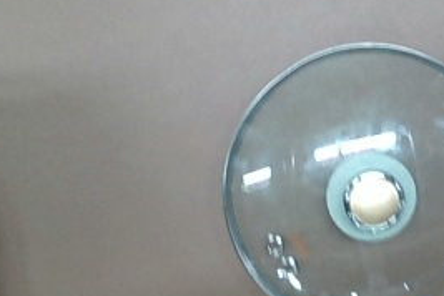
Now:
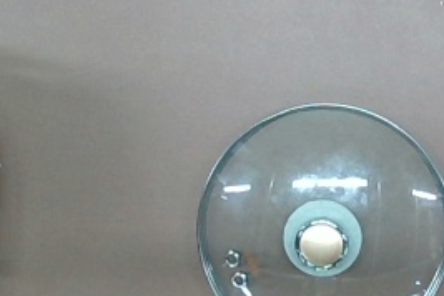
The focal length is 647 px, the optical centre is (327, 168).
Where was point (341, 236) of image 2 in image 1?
[394, 186]
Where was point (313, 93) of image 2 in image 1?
[321, 41]
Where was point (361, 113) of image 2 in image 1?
[379, 50]
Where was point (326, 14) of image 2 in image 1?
out of view
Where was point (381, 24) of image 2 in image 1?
out of view
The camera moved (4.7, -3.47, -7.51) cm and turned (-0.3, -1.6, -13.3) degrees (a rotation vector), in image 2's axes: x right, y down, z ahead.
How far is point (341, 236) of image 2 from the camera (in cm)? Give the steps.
Match in image 1: (394, 186)
Lens distortion: small
Corrected for the turn = (394, 186) rotated by (0.3, 1.6, 13.3) degrees = (407, 200)
Parallax in x = 407 - 341 = 66 px
Pixels from centre = 407 - 327 = 80 px
Depth = (focal length * move right - pixels from centre * move ahead) / parallax = (647 * 4.7 - 80 * (-7.51)) / 66 = (3040.9 - (-600.8)) / 66 = 3641.7 / 66 = 55.2 cm
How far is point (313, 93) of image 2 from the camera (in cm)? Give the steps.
Match in image 1: (321, 41)
Lens distortion: small
Corrected for the turn = (321, 41) rotated by (0.3, 1.6, 13.3) degrees = (369, 42)
Parallax in x = 369 - 313 = 56 px
Pixels from centre = 369 - 327 = 42 px
Depth = (focal length * move right - pixels from centre * move ahead) / parallax = (647 * 4.7 - 42 * (-7.51)) / 56 = (3040.9 - (-315.42)) / 56 = 3356.32 / 56 = 59.9 cm
